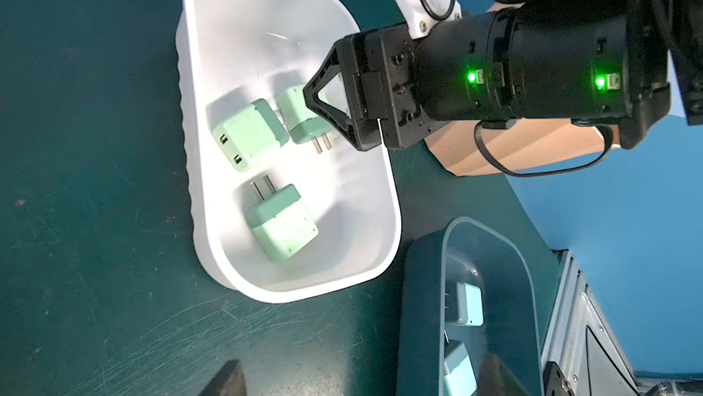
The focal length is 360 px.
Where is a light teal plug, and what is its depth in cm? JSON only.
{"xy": [248, 134], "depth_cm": 27.9}
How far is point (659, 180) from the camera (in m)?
0.517
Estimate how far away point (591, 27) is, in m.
0.147
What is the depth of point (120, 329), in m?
0.216
